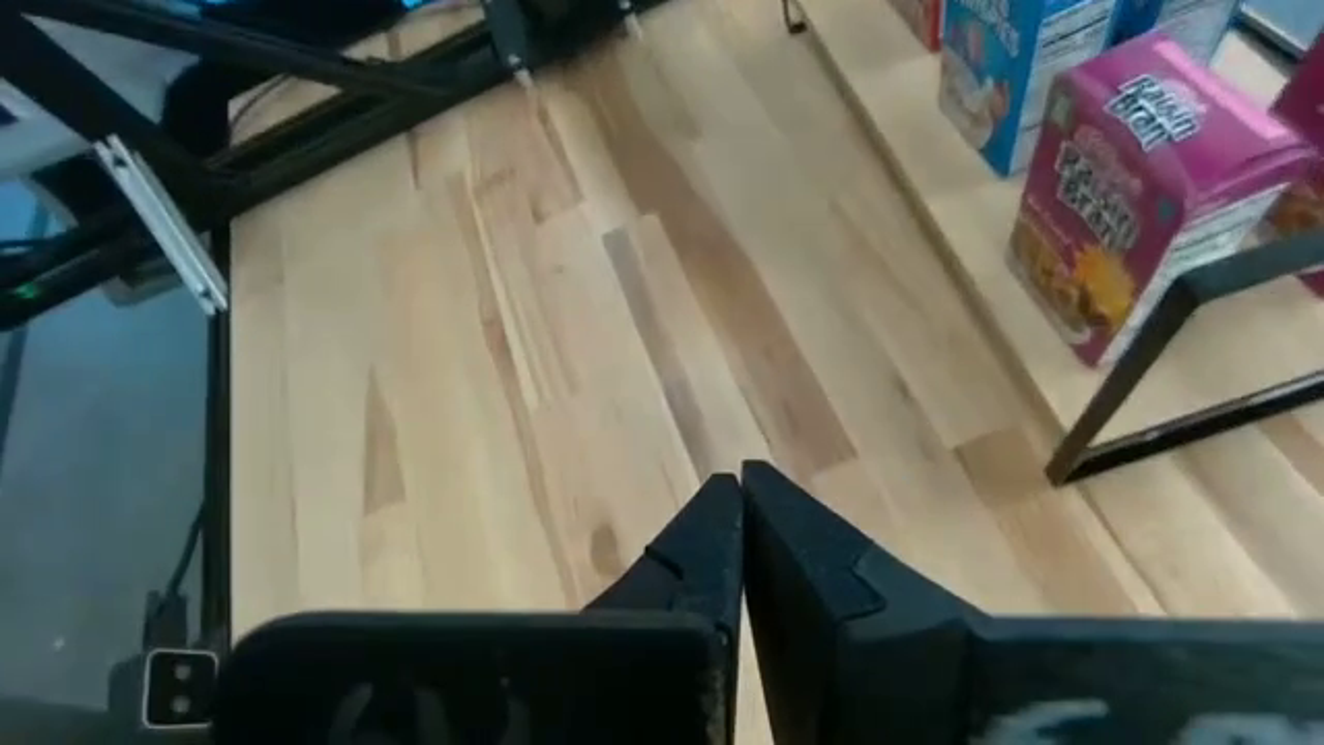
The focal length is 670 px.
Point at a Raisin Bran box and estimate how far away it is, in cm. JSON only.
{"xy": [1165, 166], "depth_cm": 22.7}
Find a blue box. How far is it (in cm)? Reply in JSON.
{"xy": [1014, 40], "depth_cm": 31.7}
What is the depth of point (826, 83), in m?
0.51
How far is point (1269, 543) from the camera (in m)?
0.31
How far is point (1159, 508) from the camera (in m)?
0.33
